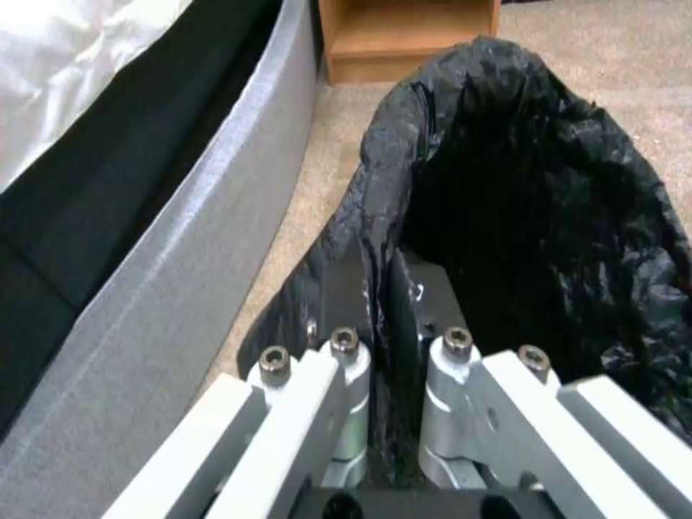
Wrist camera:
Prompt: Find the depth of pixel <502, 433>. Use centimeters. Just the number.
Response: 7.5

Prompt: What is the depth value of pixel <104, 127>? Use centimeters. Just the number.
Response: 37.3

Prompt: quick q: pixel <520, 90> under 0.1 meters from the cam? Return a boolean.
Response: false

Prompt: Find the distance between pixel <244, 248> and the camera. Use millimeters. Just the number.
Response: 580

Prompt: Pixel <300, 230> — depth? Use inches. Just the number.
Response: 26.6

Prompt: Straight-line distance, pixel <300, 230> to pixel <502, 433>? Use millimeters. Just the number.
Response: 616

